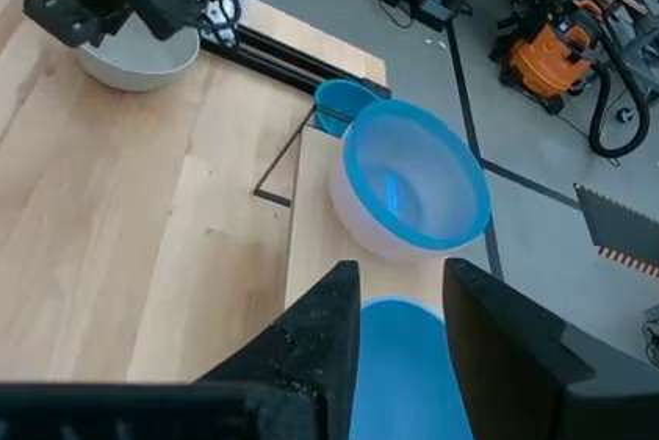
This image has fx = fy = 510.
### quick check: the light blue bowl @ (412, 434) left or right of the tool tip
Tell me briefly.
Right, no doubt.

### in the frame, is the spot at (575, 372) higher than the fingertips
No.

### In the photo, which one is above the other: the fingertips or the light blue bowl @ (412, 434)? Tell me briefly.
In the photo, the fingertips are above the light blue bowl @ (412, 434).

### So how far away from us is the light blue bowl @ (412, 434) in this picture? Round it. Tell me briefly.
About 16 inches.

